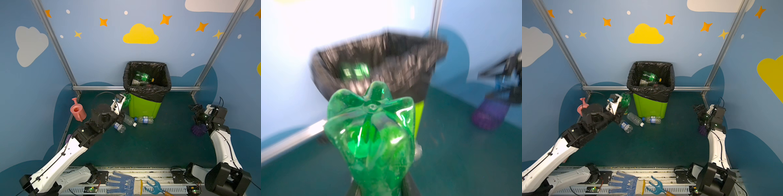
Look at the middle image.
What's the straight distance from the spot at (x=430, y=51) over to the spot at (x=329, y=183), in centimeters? Roughly 51.4 cm
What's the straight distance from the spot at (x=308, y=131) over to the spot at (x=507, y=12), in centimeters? Roughly 93.3 cm
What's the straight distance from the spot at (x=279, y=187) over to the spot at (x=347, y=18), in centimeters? Roughly 65.3 cm
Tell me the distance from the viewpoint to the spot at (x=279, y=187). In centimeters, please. Roughly 36.6 cm
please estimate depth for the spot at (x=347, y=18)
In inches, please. Roughly 17.0 in
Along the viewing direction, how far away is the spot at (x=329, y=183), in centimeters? Roughly 38.2 cm
